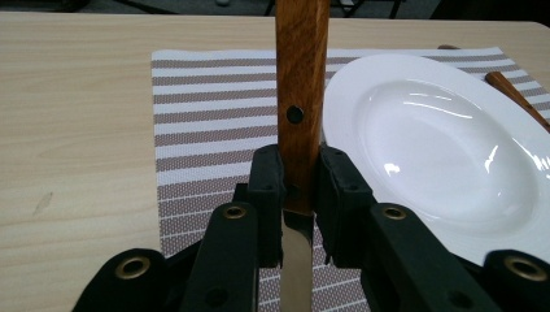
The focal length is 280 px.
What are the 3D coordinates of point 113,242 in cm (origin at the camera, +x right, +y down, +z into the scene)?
(-10.0, 5.3, 17.3)

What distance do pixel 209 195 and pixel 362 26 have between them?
1.014ft

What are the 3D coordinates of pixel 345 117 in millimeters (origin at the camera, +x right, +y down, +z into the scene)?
(56, -31, 225)

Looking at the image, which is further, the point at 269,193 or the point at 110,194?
the point at 110,194

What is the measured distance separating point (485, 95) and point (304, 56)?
272 mm

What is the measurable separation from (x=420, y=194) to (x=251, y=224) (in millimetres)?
196

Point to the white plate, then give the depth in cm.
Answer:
(440, 142), 25.6 cm

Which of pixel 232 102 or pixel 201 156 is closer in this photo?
pixel 201 156

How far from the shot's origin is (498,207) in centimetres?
21.8

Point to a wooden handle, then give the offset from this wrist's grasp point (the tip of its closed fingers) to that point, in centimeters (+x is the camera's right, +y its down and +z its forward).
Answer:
(301, 78), offset (-0.2, -3.0, -3.2)

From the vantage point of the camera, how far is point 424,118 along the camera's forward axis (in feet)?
0.88

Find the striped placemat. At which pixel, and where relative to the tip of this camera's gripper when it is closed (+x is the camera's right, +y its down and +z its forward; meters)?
(208,111), offset (-0.068, -0.046, 0.131)

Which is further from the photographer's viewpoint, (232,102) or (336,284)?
(232,102)

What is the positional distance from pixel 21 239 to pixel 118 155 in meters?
0.07

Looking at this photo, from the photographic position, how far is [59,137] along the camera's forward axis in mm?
208

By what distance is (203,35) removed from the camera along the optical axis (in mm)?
305

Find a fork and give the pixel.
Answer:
[513,91]

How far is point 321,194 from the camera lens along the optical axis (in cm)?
9.4

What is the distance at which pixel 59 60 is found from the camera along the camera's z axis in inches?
9.90

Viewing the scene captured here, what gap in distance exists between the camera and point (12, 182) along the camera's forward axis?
7.24 inches

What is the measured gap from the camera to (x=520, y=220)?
0.663 feet
